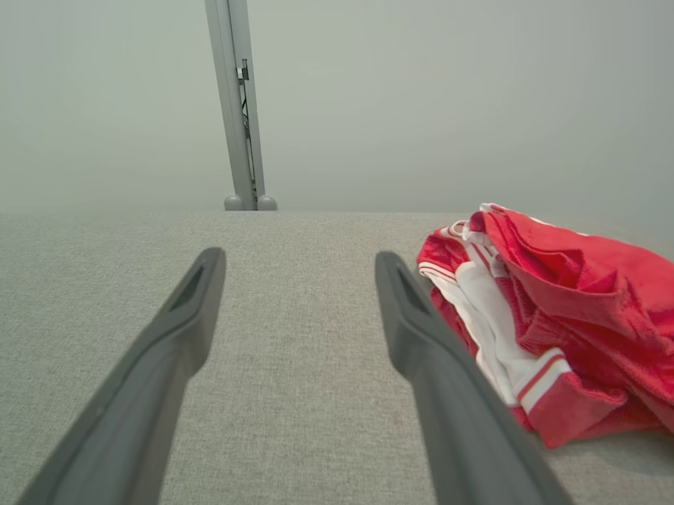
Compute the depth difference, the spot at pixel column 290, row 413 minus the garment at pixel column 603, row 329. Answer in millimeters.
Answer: 41 mm
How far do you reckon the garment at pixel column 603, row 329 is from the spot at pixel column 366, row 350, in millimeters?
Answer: 138 mm
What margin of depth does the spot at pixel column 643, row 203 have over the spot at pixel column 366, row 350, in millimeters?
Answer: 451 mm
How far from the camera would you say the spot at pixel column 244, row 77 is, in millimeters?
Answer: 639 mm
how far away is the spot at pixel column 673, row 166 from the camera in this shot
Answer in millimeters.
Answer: 679 mm
